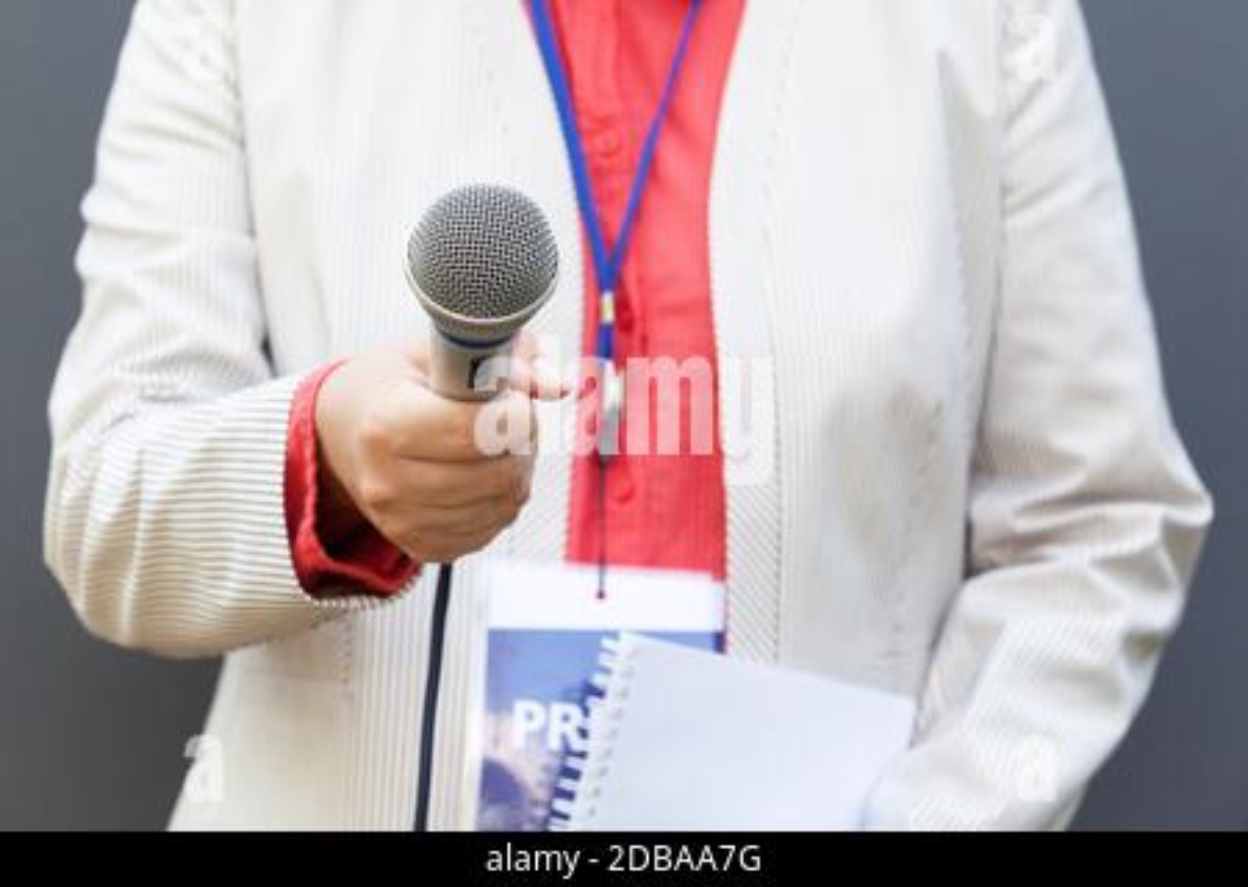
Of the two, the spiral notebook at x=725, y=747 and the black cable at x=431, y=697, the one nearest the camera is the black cable.
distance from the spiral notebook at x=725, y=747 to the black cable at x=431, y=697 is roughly 221 millimetres
